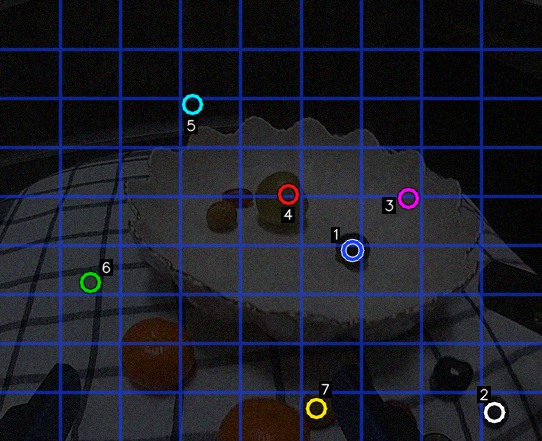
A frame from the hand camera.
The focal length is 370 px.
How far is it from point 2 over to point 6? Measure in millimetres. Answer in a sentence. The Euclidean distance from point 2 to point 6 measures 314mm.
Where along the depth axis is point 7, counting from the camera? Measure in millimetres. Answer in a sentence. Along the camera's viewing axis, point 7 is 181mm out.
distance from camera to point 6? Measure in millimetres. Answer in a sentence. As far as I can tell, point 6 is 268mm from the camera.
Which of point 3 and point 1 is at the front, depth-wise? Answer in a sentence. From the camera's viewpoint, the closer of point 3 and point 1 is point 1.
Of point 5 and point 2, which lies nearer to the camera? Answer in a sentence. Between point 5 and point 2, the one that comes first in depth is point 2.
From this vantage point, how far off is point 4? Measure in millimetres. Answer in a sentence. The estimated depth of point 4 from the camera is 314mm.
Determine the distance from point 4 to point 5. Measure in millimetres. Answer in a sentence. The distance separating point 4 and point 5 is roughly 494mm.
